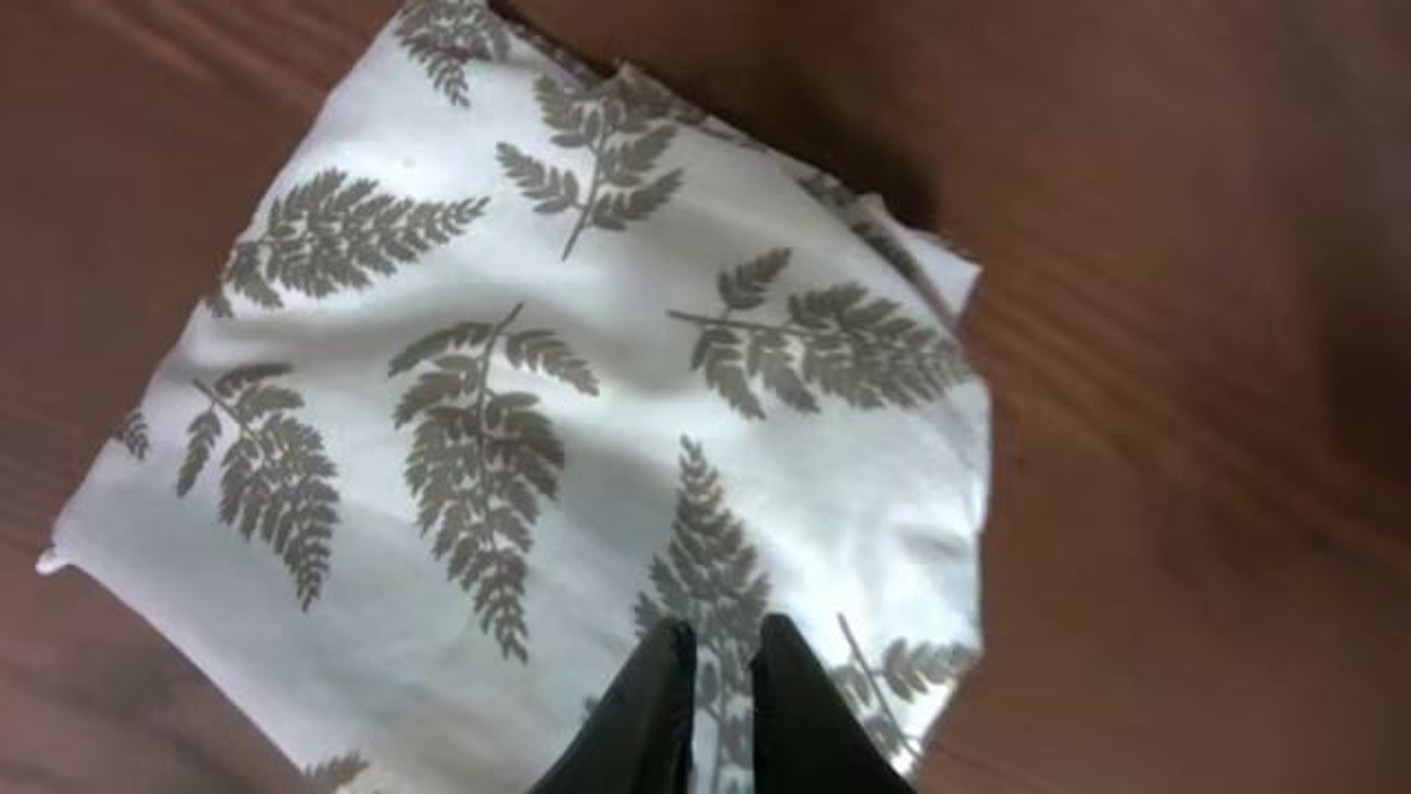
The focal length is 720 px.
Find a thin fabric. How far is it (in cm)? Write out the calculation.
Position in the image: (565, 400)
Edges: (230, 259), (938, 712)
Apparent size = sqrt((938 - 230)**2 + (712 - 259)**2) = 841 px
Real size ~ 24.8 cm
Depth = focal length * real size / apparent size = 720 * 24.8 / 841 = 21.2 cm
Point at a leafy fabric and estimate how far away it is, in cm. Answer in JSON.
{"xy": [276, 466], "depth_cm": 19.5}
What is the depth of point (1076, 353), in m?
0.318
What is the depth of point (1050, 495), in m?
0.320
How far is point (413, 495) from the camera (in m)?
0.194
